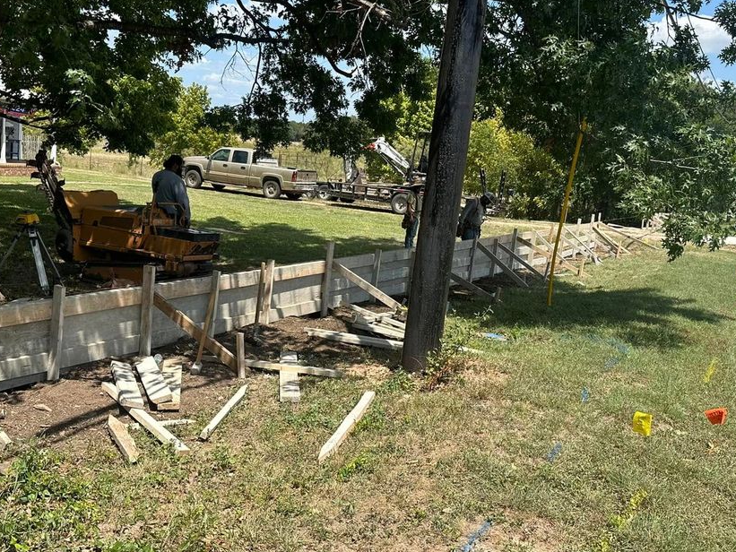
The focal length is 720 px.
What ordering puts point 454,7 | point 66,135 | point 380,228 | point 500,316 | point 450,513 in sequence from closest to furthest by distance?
1. point 450,513
2. point 454,7
3. point 500,316
4. point 66,135
5. point 380,228

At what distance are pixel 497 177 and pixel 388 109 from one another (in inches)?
853

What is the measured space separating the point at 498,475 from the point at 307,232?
1402 centimetres

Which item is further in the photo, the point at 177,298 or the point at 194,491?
the point at 177,298

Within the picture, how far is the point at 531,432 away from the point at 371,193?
2396cm

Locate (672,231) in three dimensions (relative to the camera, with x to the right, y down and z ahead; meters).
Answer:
(4.07, -0.60, 9.63)

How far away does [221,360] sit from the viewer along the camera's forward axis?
285 inches

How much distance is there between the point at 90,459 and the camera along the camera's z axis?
16.7 feet

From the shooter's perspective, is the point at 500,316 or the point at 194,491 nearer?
the point at 194,491

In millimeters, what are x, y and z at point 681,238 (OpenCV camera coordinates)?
(4196, -502, 9657)

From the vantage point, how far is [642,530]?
4.70 metres

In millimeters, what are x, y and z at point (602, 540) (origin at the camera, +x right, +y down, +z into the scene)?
(1465, 1652, 4553)

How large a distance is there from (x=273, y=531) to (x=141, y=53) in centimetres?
1063

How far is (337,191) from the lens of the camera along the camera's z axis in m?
29.9

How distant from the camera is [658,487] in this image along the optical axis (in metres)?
5.35

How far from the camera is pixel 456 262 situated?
13317 millimetres

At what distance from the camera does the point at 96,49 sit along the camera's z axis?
32.2ft

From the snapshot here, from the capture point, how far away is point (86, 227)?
10182 millimetres

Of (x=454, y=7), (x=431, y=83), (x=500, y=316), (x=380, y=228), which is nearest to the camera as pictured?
(x=454, y=7)

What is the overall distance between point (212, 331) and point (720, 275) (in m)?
13.9

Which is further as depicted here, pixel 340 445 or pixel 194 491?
pixel 340 445

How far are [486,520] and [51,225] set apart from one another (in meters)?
12.7

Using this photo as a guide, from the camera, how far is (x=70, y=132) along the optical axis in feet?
43.2
